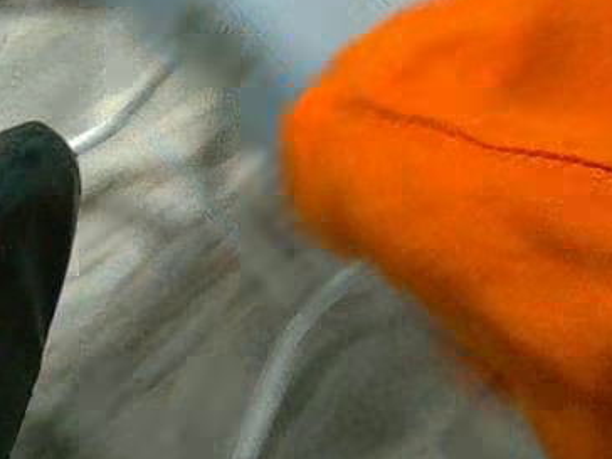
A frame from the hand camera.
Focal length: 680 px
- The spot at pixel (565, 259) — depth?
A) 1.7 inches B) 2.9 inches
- B) 2.9 inches
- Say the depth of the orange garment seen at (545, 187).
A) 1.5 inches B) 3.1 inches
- B) 3.1 inches
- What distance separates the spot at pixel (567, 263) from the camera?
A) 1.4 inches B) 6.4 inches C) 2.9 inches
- C) 2.9 inches
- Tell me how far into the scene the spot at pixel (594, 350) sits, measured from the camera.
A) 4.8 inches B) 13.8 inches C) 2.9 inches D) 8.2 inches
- C) 2.9 inches
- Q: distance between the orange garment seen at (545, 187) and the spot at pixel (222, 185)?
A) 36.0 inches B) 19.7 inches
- A) 36.0 inches
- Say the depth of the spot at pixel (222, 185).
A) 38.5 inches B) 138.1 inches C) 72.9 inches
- A) 38.5 inches
